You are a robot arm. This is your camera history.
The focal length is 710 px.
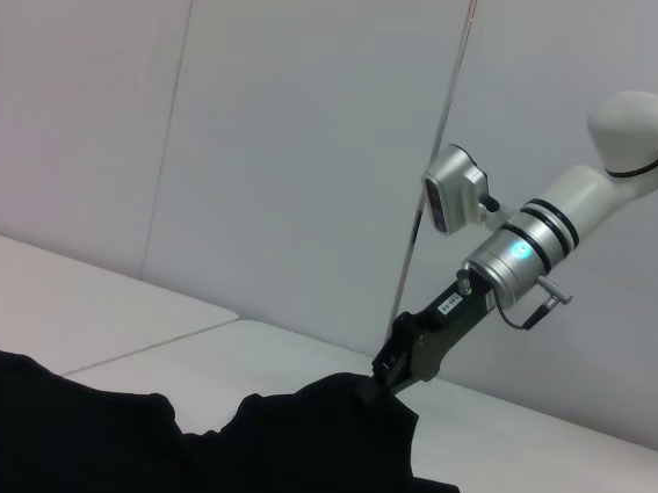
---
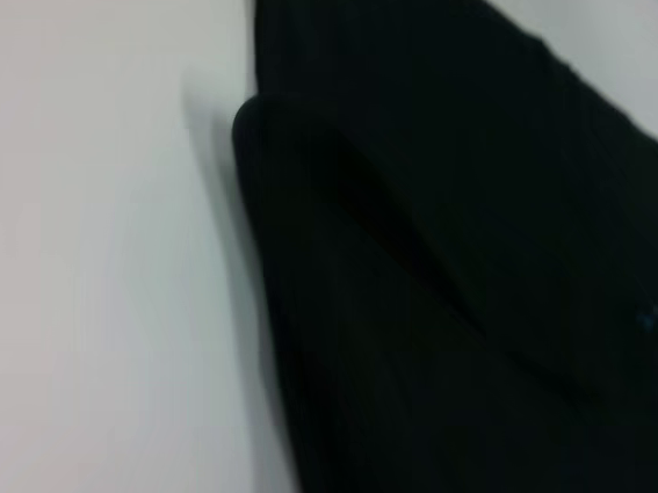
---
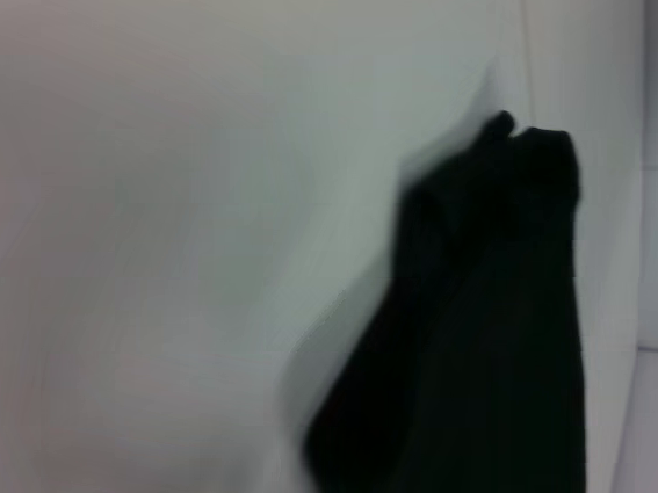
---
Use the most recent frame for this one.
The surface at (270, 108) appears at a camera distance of 17.9cm.
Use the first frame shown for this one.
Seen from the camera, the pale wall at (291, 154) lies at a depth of 90.1cm.
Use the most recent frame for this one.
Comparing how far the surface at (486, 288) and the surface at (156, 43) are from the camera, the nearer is the surface at (156, 43).
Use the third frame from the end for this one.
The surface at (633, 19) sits 75.9cm from the camera.
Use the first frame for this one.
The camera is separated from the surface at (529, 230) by 58.8cm.
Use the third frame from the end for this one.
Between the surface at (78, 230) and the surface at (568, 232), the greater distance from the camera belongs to the surface at (78, 230).
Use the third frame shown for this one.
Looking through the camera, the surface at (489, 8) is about 33.9cm away.
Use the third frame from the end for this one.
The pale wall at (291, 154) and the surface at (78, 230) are 34.2cm apart.
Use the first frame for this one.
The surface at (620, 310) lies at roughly 77.7cm from the camera.
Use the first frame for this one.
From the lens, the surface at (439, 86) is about 83.2cm away.
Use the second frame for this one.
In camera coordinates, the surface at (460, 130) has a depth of 37.9cm.
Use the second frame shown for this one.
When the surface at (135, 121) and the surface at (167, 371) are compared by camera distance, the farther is the surface at (135, 121).
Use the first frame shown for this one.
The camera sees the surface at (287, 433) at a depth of 55.5cm.
